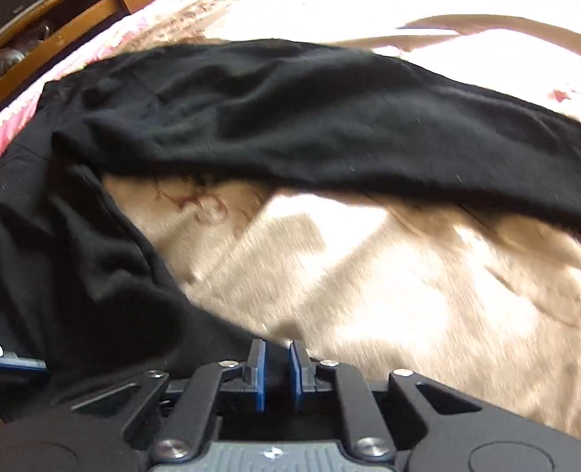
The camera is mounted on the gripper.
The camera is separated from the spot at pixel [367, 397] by 0.073 m.
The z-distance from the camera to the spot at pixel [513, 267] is 0.171 m.
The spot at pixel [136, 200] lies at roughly 0.253 m from the camera.
